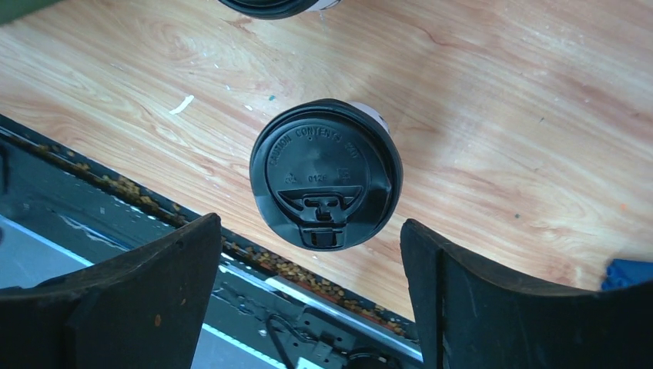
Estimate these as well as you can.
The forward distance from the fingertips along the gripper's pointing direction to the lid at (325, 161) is 4.1 centimeters.
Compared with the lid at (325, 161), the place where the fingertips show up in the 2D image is lower.
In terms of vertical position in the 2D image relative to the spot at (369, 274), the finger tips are further up.
